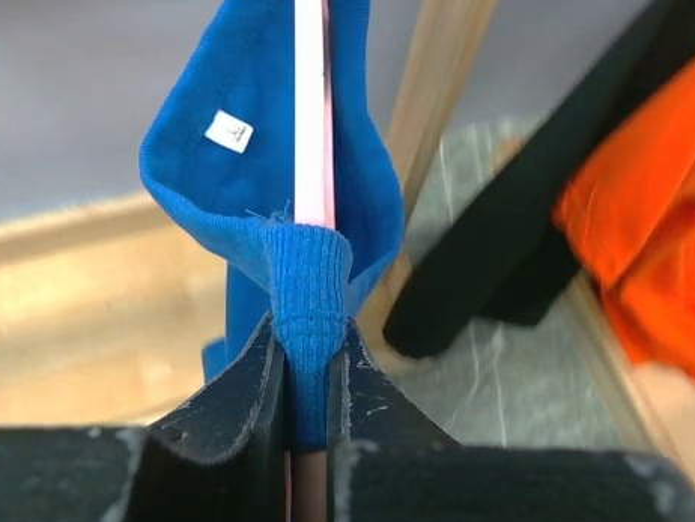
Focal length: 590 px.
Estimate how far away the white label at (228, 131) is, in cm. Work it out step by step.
Real span ≈ 1.5 cm
Endpoints: (211, 123), (249, 142)
Apparent span = √((249 - 211)² + (142 - 123)²) = 42 px
Depth = focal length × real span / apparent span = 590 × 1.5 / 42 = 21.1 cm
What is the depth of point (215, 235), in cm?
15.1
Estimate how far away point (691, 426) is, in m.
0.587
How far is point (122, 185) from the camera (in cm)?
65.2
